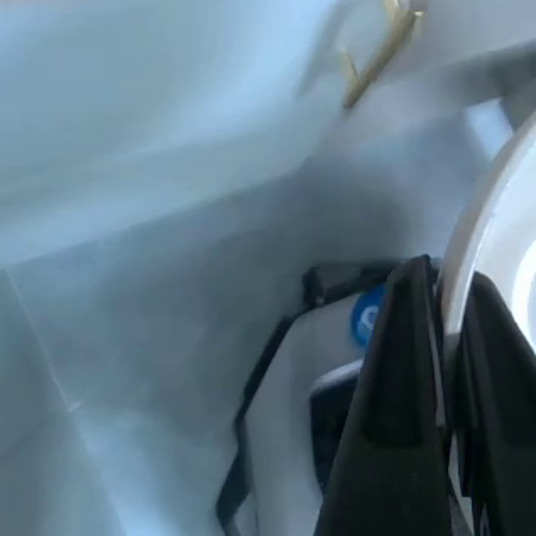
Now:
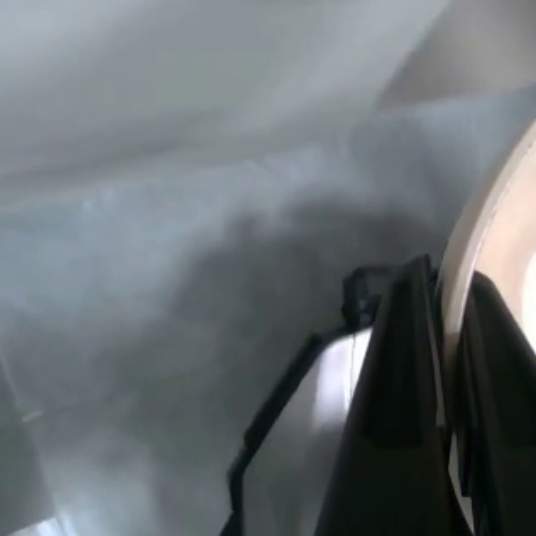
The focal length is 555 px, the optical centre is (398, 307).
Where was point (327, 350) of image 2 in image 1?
[294, 326]
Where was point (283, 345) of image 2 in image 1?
[262, 334]
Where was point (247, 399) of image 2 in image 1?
[238, 379]
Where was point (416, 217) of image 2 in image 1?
[356, 227]
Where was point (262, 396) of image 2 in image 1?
[249, 375]
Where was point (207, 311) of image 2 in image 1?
[201, 313]
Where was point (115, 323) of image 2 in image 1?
[131, 328]
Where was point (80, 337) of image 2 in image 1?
[104, 341]
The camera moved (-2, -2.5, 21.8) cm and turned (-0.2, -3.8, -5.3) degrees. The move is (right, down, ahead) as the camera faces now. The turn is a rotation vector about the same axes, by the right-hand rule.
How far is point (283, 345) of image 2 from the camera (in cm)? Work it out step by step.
Same point in image 1: (262, 334)
Lens distortion: small
Corrected for the turn = (262, 334) rotated by (0.2, 3.8, 5.3) degrees = (299, 321)
Shift in y = 321 - 345 = -24 px
Pixels from centre = 321 - 307 = 14 px
Depth = (focal length * move down - pixels from centre * move ahead) / shift = (555 * (-2.5) - 14 * 21.8) / (-24) = (-1387.5 - 305.2) / (-24) = -1692.7 / (-24) = 70.5 cm
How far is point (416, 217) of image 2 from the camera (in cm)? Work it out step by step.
Same point in image 1: (356, 227)
Lens distortion: small
Corrected for the turn = (356, 227) rotated by (0.2, 3.8, 5.3) degrees = (400, 223)
Shift in x = 400 - 416 = -16 px
Pixels from centre = 400 - 398 = 2 px
Depth = (focal length * move right - pixels from centre * move ahead) / shift = (555 * (-2) - 2 * 21.8) / (-16) = (-1110 - 43.6) / (-16) = -1153.6 / (-16) = 72.1 cm
